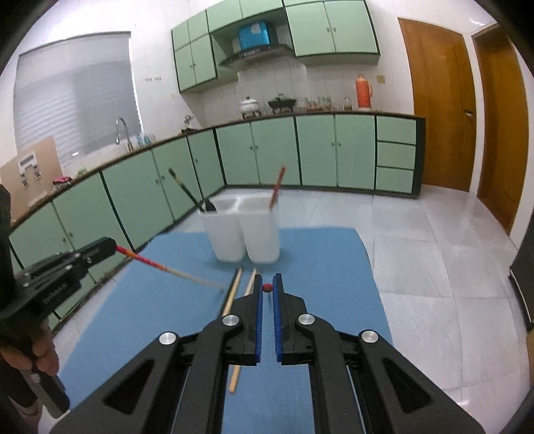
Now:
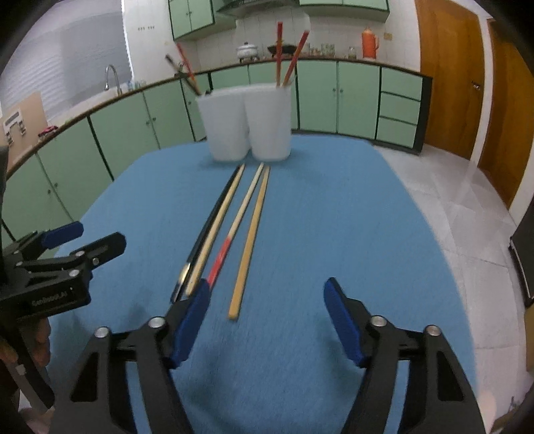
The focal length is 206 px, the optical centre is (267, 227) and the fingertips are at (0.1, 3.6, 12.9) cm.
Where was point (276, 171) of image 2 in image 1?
[267, 276]
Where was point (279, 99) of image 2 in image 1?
[268, 219]
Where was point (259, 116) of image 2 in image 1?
[251, 233]
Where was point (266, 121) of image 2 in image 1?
[257, 237]
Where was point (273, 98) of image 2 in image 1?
[263, 218]
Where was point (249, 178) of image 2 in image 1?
[245, 283]
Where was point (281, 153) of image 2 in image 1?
[272, 257]
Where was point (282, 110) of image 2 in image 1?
[270, 227]
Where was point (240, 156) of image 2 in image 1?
[238, 257]
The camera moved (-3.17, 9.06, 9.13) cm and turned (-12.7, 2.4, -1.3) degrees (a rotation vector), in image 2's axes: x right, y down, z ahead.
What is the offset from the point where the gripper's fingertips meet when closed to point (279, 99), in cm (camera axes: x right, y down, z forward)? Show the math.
In image 1: (268, 219)
Lens distortion: too large to triangulate
Estimated depth ≈ 25.1 cm
Right of the camera ≈ 1.8 cm
Down from the camera ≈ -18.2 cm
From the fingertips = (right, down, depth) − fingertips = (1.8, -18.2, 25.1) − (0.1, 3.6, 12.9) = (1.7, -21.8, 12.2) cm
Between the fingers? no
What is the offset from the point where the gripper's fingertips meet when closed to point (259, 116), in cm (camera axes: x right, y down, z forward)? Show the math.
In image 1: (251, 233)
Lens distortion: too large to triangulate
Estimated depth ≈ 27.4 cm
Right of the camera ≈ -1.2 cm
Down from the camera ≈ -16.5 cm
From the fingertips = (right, down, depth) − fingertips = (-1.2, -16.5, 27.4) − (0.1, 3.6, 12.9) = (-1.3, -20.1, 14.5) cm
Between the fingers? no
